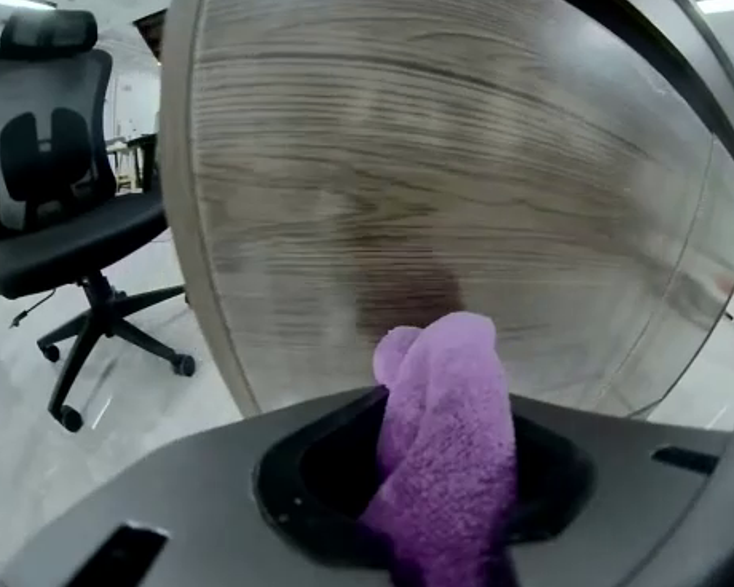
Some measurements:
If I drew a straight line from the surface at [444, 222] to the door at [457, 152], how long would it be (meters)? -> ~0.03 meters.
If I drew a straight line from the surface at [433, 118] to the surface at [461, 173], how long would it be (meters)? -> ~0.03 meters.
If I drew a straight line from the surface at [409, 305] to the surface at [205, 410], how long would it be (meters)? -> ~0.68 meters.
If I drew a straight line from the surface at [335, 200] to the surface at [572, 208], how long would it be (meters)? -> ~0.12 meters.
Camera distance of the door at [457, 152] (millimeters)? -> ~87 millimeters.
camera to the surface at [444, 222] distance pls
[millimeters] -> ~104 millimeters.
